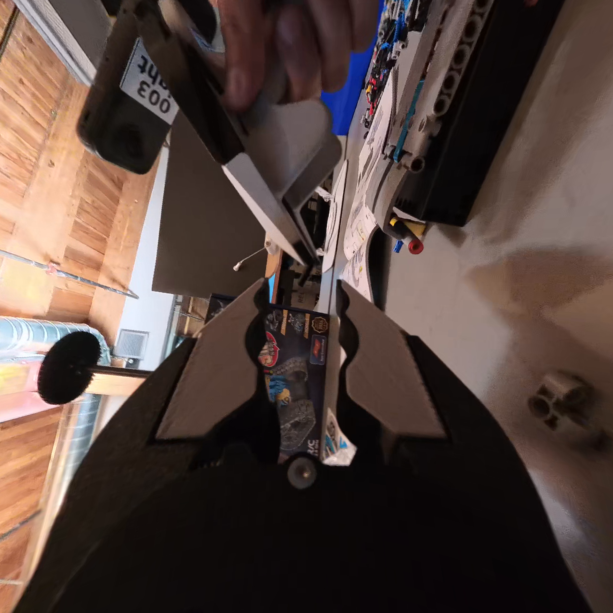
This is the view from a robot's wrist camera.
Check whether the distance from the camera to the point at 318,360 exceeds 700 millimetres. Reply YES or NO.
NO
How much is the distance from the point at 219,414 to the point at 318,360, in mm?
404 millimetres
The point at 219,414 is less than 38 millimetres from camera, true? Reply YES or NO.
NO
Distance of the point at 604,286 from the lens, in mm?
72 millimetres
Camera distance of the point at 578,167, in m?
0.083 metres
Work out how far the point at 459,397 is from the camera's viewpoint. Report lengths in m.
0.072 metres
